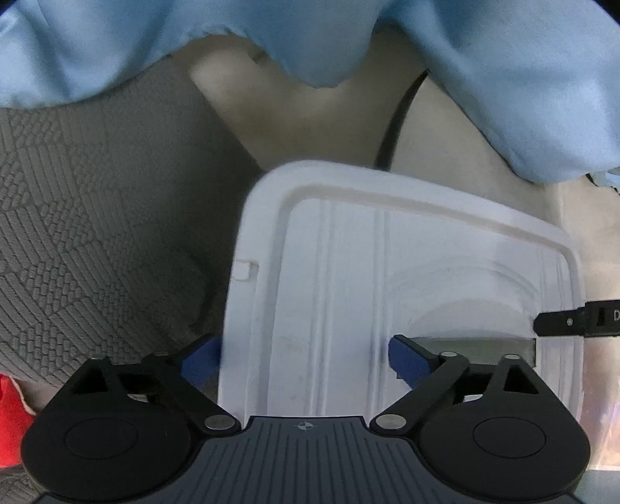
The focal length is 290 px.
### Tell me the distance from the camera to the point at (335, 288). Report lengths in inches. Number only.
6.4

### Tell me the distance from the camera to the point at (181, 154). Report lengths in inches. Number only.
13.2

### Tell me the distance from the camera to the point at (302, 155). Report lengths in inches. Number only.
19.5

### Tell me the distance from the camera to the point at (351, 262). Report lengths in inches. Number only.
6.7

